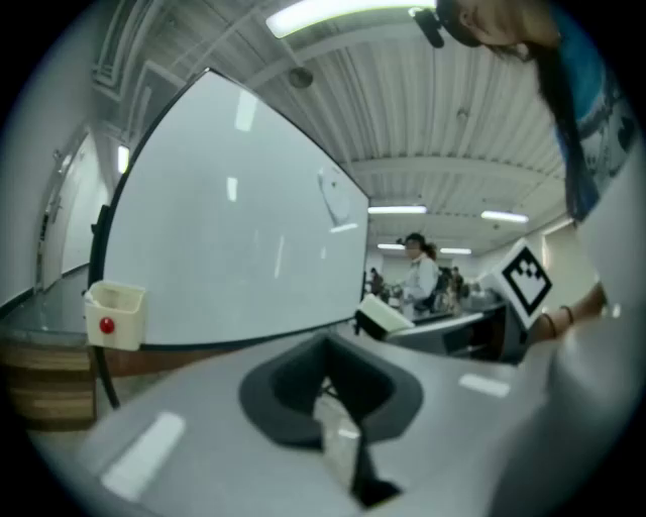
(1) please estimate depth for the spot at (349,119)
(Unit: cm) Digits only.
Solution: 141.5
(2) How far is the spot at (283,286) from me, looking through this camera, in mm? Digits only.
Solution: 546
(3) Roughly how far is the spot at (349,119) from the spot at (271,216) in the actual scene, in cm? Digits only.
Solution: 181.3
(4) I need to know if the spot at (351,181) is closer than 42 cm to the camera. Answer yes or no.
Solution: no
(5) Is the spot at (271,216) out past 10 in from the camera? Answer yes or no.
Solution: yes
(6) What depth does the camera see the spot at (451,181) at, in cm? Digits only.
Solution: 198.2
